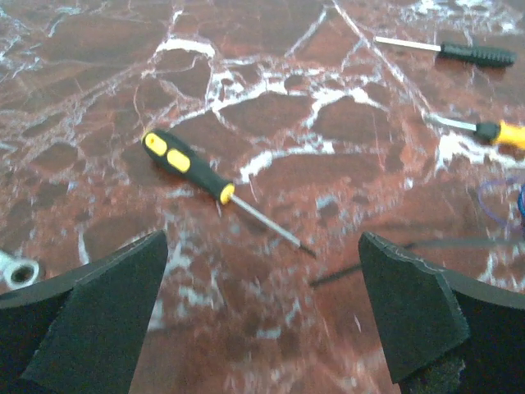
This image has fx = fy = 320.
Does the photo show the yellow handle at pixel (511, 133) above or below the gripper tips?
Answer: above
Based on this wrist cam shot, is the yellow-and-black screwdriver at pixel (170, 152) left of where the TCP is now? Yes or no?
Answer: yes
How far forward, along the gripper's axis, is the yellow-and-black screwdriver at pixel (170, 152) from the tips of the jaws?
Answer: ~3.7 in
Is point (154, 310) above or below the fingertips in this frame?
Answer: below
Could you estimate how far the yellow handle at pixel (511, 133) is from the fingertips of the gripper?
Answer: ~10.0 in
